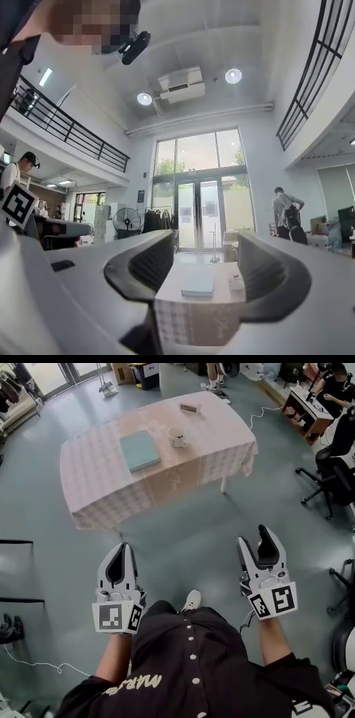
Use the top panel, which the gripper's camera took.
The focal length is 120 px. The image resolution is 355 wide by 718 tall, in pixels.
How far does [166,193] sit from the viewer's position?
4510 millimetres

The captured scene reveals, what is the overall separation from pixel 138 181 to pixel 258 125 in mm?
5007

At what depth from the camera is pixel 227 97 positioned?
410.2 centimetres

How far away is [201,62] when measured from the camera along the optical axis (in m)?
3.059

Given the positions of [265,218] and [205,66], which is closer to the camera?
[265,218]

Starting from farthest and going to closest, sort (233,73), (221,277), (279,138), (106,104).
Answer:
1. (106,104)
2. (279,138)
3. (233,73)
4. (221,277)

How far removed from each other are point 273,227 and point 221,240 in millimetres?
1617

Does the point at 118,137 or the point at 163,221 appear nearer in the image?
the point at 163,221

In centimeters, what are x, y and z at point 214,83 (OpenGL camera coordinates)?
(121.8, 350.4, -364.0)

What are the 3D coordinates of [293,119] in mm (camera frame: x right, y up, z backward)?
(3002, 1558, -2105)

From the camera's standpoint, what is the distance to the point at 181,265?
1015 millimetres

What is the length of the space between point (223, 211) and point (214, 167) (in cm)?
153.5

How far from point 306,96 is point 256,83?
252.2 centimetres

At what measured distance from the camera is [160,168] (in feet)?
16.240

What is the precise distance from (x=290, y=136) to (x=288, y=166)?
876 millimetres

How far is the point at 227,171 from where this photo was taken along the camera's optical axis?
12.389 feet

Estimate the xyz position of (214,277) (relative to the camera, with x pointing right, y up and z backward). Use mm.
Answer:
(227, -716, -701)

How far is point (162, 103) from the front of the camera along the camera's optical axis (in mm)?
4741

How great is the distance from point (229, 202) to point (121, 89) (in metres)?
5.892

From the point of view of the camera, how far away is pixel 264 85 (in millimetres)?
2867

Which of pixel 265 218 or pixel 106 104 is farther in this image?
pixel 106 104

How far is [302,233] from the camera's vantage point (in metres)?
1.186

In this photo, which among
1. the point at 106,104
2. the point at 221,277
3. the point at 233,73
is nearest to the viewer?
the point at 221,277
